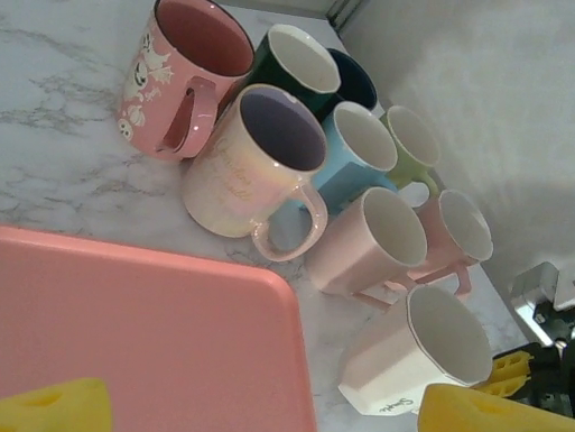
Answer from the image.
Question: Measure the sideways offset of the white ceramic mug seen at (424, 359) from the jaws.
(A) 0.109 m to the left
(B) 0.109 m to the right
Answer: (B)

Question: Measure the sideways offset of the pink plastic tray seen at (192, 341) from the jaws.
(A) 0.061 m to the right
(B) 0.061 m to the left
Answer: (B)

Question: If the gripper moves 0.29 m in the direction it points, is it still short of the white ceramic mug seen at (424, 359), or not?
(A) Yes
(B) No
Answer: (B)

Question: What's the along-axis gap between the gripper tips and the pink plastic tray?
(A) 0.564 m
(B) 0.928 m
(C) 0.208 m
(D) 0.342 m
Answer: (C)

